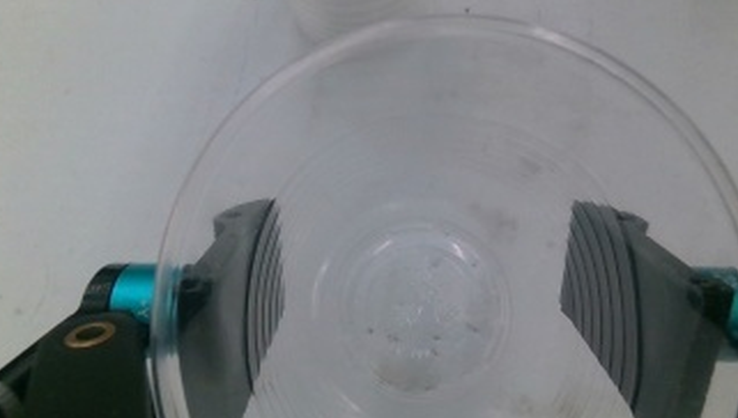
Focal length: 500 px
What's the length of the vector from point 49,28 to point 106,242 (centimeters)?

Around 12.9 centimeters.

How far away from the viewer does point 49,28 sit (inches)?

Its depth is about 10.5 inches.

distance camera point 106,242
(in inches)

About 8.6 inches from the camera.

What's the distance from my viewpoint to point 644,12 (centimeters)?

Depth: 22.5 centimeters.

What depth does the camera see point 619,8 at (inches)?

Looks like 9.0 inches.

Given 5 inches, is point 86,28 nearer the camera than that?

Nope.

